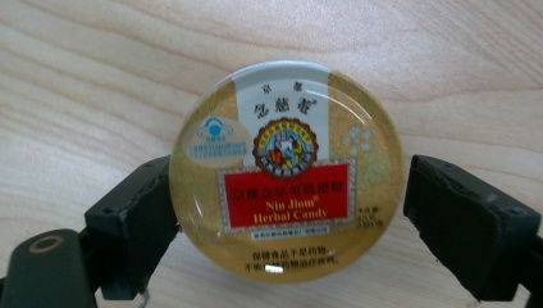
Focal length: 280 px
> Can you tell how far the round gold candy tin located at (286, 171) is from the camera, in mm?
The depth is 80 mm.
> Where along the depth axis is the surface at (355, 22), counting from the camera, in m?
Its depth is about 0.091 m.
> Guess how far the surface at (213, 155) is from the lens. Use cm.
7.8 cm from the camera.
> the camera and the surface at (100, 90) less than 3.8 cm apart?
nope
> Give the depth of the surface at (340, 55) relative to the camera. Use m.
Around 0.093 m.
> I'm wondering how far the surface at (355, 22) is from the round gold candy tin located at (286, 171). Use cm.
It comes to 5.4 cm.
